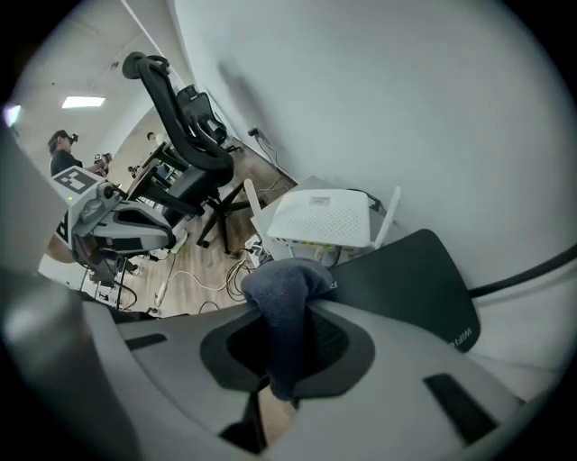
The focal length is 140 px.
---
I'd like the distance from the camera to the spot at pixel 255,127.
704 mm
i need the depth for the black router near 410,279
125 mm
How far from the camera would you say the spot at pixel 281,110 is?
349 mm
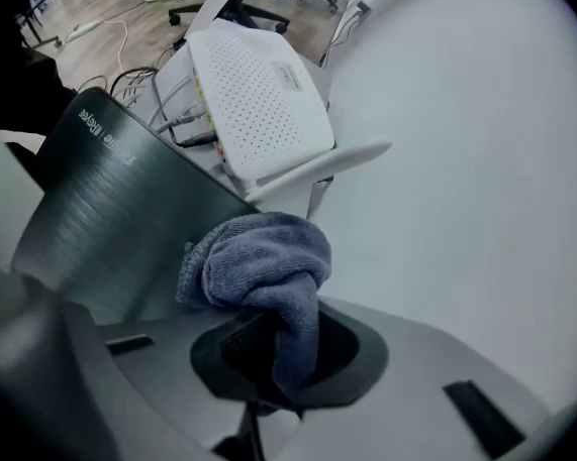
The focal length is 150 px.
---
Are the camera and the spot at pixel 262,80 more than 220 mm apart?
no
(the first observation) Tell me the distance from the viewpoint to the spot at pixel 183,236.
1168 mm
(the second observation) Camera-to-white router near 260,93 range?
102 mm
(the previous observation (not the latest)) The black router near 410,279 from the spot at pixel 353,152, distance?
256 mm
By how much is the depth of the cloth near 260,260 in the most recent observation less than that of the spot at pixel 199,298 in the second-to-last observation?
669 mm
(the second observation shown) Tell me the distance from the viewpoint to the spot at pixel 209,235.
100 mm
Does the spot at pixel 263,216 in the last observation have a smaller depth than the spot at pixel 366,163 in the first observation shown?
yes
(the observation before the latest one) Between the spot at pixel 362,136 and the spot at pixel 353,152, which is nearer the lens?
the spot at pixel 362,136
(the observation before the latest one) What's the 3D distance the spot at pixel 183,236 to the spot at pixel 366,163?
1571 mm
